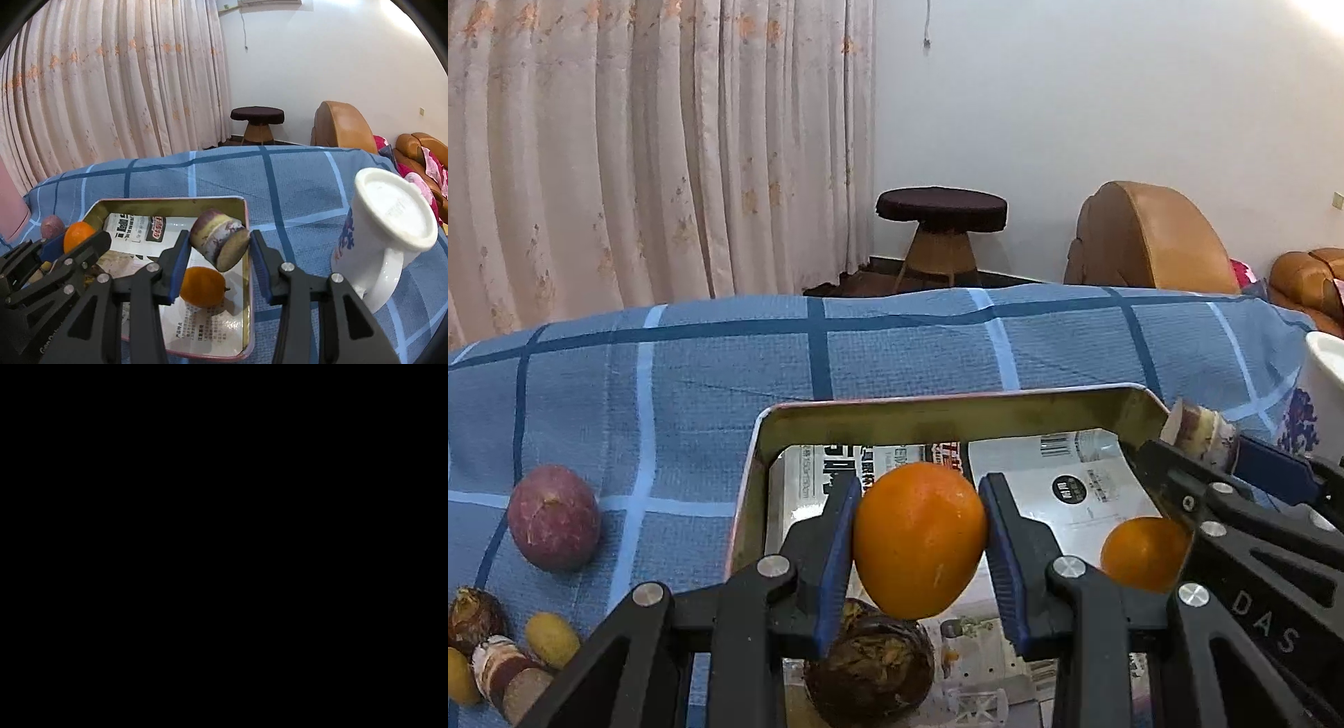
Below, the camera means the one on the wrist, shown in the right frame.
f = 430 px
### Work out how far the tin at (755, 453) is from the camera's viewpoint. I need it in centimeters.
16.6 cm.

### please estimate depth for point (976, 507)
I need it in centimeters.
9.7 cm.

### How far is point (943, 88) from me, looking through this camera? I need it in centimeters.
200.1 cm.

